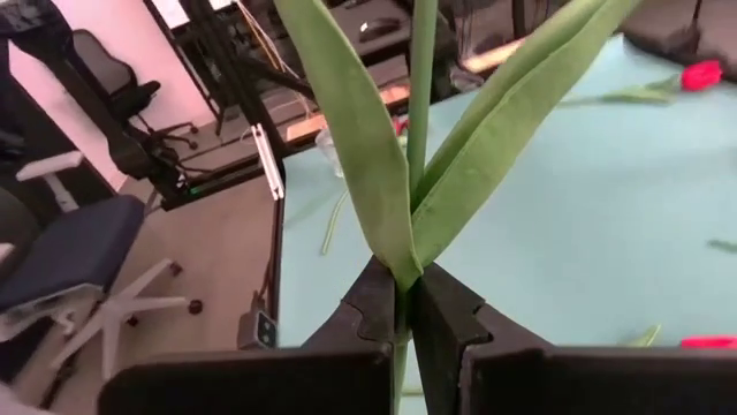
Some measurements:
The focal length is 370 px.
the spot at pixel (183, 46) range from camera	312.2cm
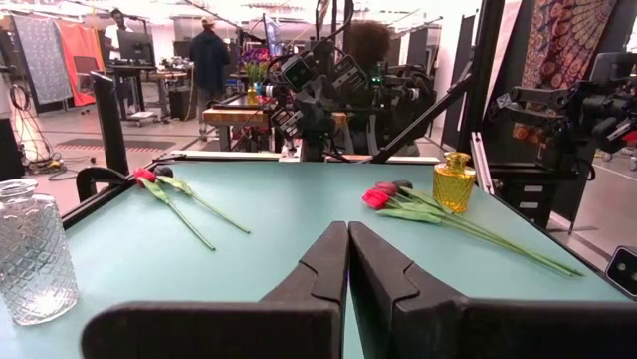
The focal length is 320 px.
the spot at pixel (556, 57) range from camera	247.6cm
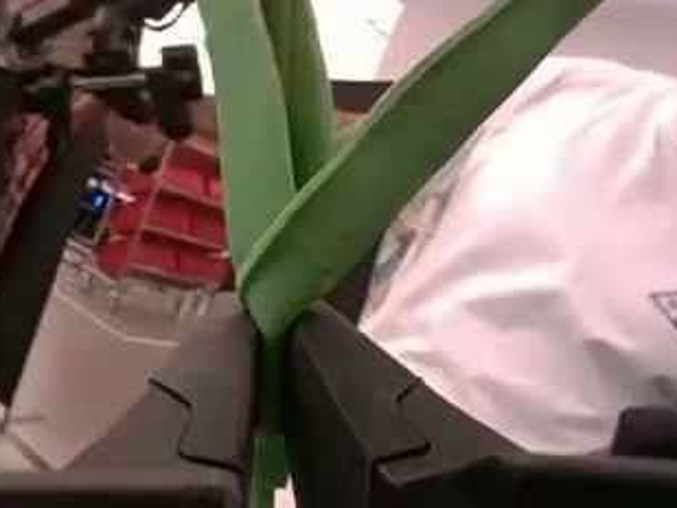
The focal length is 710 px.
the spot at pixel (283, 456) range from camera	9.2cm
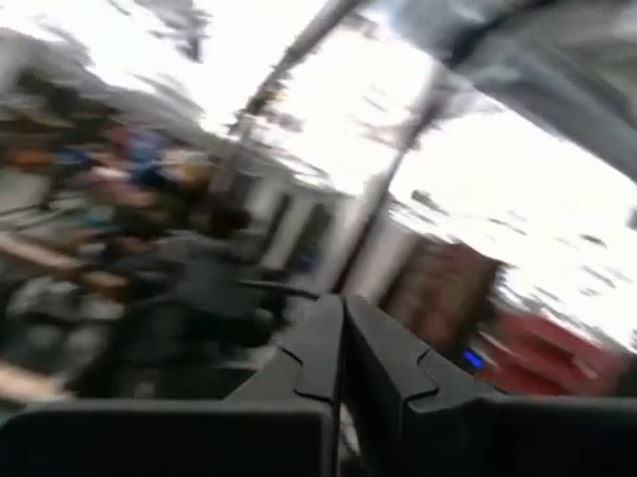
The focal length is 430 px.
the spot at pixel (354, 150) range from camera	413.1cm
